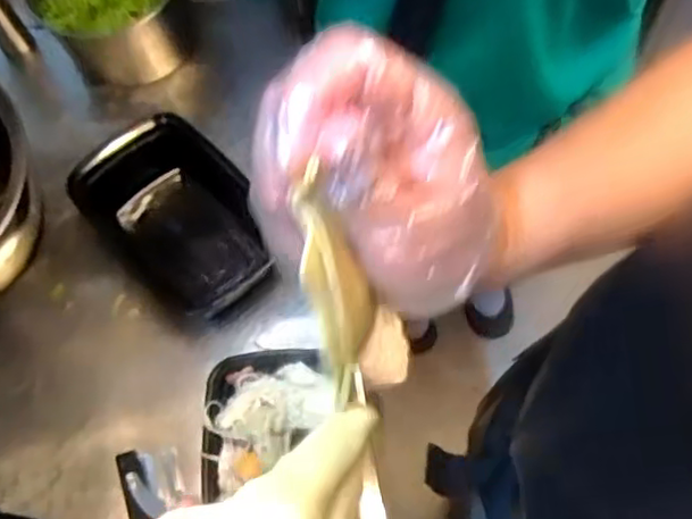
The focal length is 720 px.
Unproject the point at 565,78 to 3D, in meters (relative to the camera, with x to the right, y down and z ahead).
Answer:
(0.213, -0.166, 0.706)

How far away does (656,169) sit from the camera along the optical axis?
0.368m

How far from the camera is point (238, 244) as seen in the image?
0.797m

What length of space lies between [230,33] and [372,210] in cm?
71.3

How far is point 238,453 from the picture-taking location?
659mm

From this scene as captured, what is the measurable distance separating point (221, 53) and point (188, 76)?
4.8cm

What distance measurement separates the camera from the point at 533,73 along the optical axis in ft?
2.243

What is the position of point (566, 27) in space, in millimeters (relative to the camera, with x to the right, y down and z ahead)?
(195, -196, 650)

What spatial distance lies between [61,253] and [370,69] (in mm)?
670

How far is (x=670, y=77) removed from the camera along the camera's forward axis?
40.0 cm

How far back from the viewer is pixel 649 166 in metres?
0.369

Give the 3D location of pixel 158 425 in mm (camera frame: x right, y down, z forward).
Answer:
(-178, 165, 703)

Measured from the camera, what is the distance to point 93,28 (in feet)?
2.847

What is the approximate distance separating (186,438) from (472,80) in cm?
42.7

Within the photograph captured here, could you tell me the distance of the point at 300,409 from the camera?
64.8 centimetres

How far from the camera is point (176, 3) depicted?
897mm
